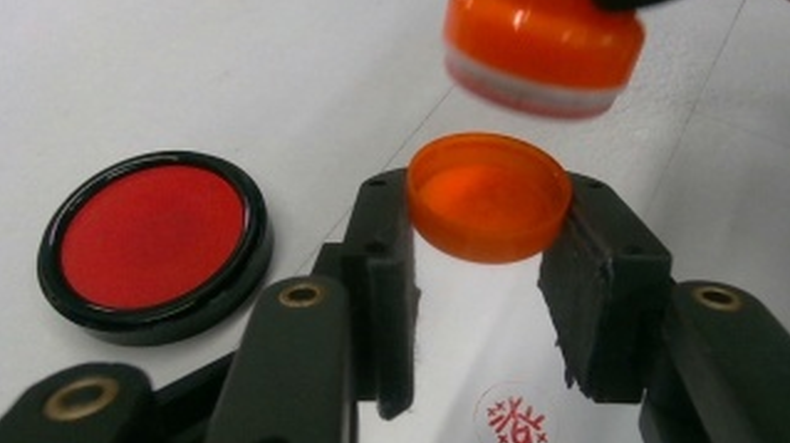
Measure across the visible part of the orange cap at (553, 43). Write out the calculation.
Real size: about 2.5 cm
Edge pixels: (447, 43), (642, 43)
Size in the image = 642 - 447 = 195 px
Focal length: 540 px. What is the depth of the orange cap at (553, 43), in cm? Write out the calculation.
Depth = focal length * real size / size in the image = 540 * 2.5 / 195 = 6.9 cm
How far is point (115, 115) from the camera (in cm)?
21.3
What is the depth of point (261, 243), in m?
0.169
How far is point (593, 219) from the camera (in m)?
0.087
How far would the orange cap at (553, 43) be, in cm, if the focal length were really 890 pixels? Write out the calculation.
Depth = focal length * real size / size in the image = 890 * 2.5 / 195 = 11.4 cm
